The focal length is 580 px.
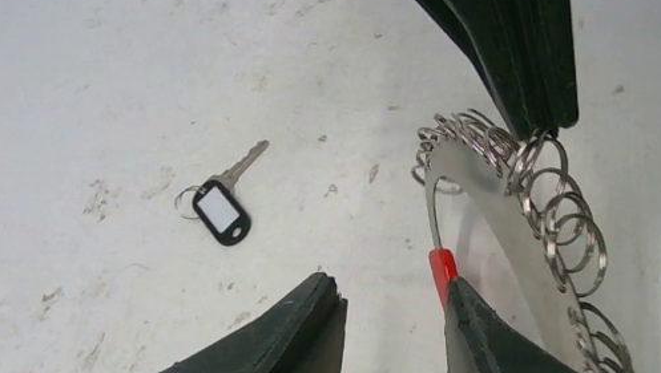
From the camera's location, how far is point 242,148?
0.354 meters

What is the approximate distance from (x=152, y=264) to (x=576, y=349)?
0.811ft

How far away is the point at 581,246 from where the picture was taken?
0.226 meters

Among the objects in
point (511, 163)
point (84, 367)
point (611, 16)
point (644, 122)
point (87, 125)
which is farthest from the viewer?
point (87, 125)

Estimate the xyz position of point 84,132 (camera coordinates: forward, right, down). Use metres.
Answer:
(0.441, -0.174, -0.038)

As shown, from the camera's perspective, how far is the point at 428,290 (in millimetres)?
247

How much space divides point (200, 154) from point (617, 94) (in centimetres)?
24.2

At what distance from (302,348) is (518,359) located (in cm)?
3.7

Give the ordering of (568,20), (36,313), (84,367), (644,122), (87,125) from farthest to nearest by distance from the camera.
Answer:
(87,125) → (36,313) → (84,367) → (644,122) → (568,20)

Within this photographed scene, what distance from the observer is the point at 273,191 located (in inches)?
12.71

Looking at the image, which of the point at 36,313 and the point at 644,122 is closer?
the point at 644,122

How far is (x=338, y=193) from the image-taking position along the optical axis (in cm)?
30.1

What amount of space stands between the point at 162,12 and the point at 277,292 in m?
0.298

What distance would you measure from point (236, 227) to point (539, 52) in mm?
216

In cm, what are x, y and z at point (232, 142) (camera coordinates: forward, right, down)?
(36.1, -5.8, -2.6)

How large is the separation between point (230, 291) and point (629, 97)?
0.215 m

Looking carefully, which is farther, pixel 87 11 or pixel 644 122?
pixel 87 11

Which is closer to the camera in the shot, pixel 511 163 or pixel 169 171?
pixel 511 163

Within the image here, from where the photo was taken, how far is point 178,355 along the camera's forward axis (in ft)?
0.955

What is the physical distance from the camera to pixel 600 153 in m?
0.244

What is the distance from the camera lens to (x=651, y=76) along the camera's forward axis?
25.3 cm

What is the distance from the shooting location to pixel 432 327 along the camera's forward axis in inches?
9.33

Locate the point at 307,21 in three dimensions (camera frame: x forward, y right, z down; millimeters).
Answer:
(394, -14, -109)
